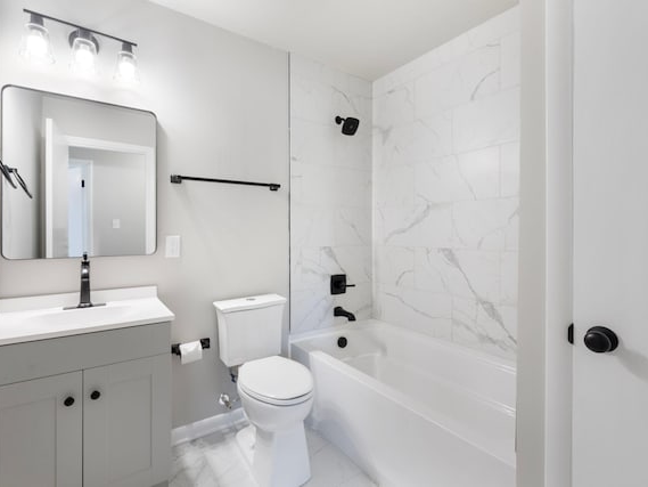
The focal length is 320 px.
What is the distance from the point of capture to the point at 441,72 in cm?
225

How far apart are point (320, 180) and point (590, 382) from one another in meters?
2.06

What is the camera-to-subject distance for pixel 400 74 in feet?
8.36

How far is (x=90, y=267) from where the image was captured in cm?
166

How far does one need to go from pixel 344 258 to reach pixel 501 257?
1151 mm

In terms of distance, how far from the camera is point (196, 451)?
6.03 ft

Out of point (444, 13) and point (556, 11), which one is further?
point (444, 13)

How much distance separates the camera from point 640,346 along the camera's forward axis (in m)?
0.68

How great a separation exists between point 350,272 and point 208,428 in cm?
148

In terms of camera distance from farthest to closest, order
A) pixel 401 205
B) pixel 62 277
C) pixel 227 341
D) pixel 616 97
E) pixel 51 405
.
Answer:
pixel 401 205, pixel 227 341, pixel 62 277, pixel 51 405, pixel 616 97

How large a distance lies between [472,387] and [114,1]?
3042mm

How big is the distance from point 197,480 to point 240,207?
1.54 metres

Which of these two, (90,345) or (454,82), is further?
(454,82)

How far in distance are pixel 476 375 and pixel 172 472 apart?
182 centimetres

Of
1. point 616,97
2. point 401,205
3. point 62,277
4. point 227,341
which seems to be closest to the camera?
point 616,97

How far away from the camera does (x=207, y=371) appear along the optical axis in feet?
6.66

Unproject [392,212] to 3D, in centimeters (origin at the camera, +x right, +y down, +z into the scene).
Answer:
(56, -25, 265)

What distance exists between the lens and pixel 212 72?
80.0 inches

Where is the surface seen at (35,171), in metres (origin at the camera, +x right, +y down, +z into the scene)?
(-1.38, -0.34, 1.53)

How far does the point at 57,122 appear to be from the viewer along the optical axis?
1576 millimetres

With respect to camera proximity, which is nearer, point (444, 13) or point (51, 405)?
point (51, 405)

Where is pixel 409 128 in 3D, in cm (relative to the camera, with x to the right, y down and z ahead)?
(66, -89, 249)

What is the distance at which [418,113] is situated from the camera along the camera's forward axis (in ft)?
7.91
